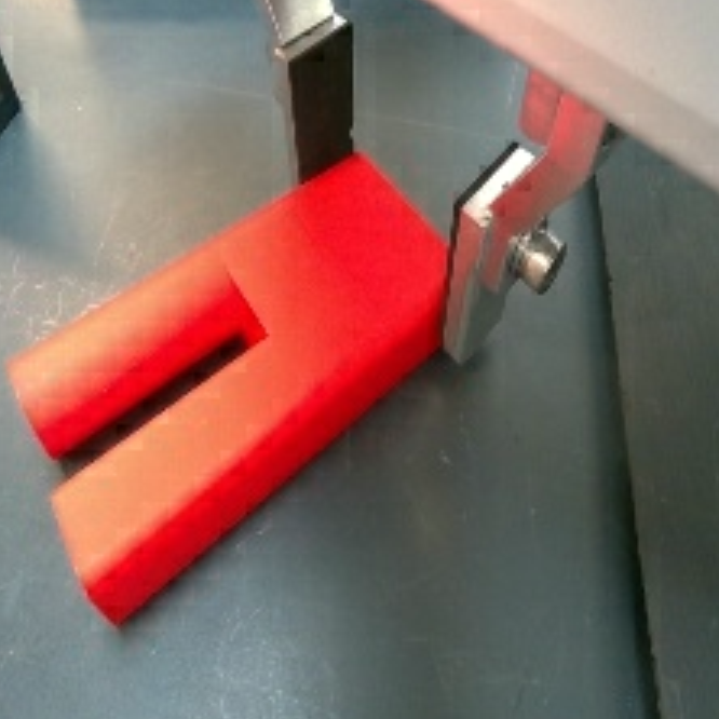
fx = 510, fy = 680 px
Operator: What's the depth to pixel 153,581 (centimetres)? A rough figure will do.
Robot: Approx. 11cm.
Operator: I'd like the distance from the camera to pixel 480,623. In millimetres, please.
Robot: Approx. 110mm.
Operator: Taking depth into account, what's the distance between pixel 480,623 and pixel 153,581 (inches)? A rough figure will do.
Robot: Approx. 3in.
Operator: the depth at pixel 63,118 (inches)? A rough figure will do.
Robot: Approx. 7in.
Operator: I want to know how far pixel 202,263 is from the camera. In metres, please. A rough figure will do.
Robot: Approx. 0.14m.
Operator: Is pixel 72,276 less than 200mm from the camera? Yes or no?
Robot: Yes.
